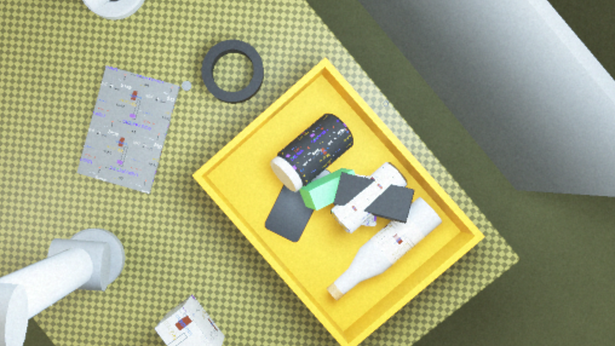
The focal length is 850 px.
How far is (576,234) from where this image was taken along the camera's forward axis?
2.20 m

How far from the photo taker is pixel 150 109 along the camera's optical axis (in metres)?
1.55

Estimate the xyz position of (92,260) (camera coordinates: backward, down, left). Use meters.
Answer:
(-1.383, 0.145, 0.356)

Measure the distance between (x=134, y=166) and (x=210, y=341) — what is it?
1.179 feet

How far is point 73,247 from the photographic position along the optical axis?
139.5cm

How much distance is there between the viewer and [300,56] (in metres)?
1.57

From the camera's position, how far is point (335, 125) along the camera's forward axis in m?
1.49

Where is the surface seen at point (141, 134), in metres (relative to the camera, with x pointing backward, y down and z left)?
(-1.545, -0.071, 0.305)

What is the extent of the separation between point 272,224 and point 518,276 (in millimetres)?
885

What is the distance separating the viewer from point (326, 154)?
4.859 ft

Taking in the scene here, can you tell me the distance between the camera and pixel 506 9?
1.35 metres

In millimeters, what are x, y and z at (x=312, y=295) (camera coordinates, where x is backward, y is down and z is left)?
(-1563, 225, -9)

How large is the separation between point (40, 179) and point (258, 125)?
0.44m

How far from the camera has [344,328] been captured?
1565 mm

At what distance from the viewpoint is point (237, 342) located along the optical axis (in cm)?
156.2
